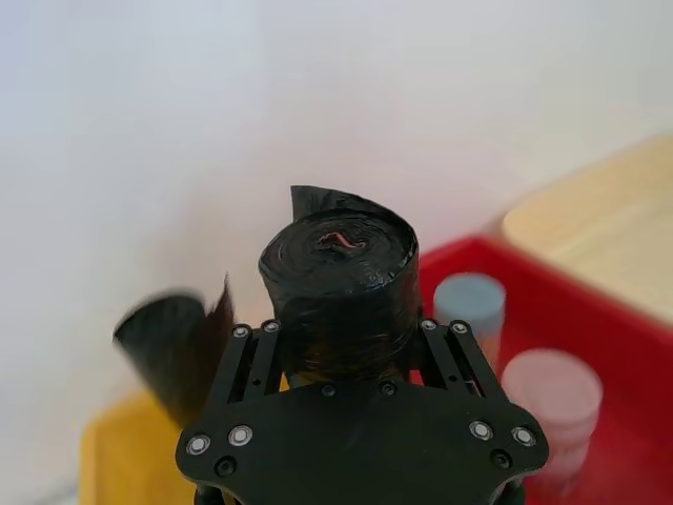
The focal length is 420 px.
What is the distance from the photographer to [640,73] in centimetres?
41.4

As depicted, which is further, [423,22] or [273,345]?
[423,22]

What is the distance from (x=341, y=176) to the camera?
32.1 centimetres

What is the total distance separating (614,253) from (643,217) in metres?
0.080

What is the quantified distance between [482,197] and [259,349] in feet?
1.031

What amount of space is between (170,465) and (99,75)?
0.890 ft

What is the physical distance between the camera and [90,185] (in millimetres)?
249

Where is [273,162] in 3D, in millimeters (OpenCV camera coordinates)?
(-45, -67, 294)

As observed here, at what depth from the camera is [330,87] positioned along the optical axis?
0.948 feet

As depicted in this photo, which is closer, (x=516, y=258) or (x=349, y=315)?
(x=349, y=315)

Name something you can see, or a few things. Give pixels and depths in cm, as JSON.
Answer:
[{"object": "garbage bag", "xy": [340, 282], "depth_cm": 12.6}]

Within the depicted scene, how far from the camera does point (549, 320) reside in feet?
1.112

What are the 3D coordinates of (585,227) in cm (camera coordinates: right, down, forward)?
(27.2, -3.2, 45.1)

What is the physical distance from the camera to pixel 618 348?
11.42 inches

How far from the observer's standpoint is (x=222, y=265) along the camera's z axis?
309 mm

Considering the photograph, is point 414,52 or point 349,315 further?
point 414,52

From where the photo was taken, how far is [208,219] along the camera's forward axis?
29.0 centimetres

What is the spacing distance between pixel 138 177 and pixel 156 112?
4.2 centimetres
